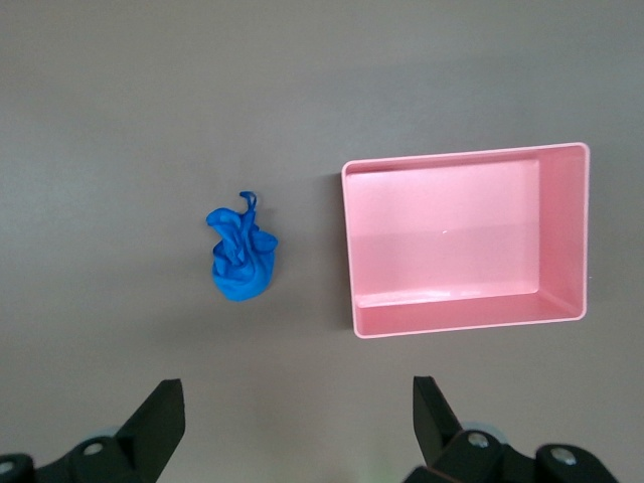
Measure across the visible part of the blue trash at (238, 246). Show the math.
True size: about 9.6 cm
Endpoints: (213, 249), (277, 242)
Apparent size = sqrt((277 - 213)^2 + (249 - 242)^2) = 64 px
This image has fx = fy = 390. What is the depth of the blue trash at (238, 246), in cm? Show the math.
Distance = focal length * true size / apparent size = 390 * 9.6 / 64 = 58.5 cm
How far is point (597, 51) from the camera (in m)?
0.56
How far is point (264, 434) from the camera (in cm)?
66.5
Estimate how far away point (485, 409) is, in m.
0.66
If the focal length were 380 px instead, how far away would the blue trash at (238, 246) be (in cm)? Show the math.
Distance = focal length * true size / apparent size = 380 * 9.6 / 64 = 57.0 cm
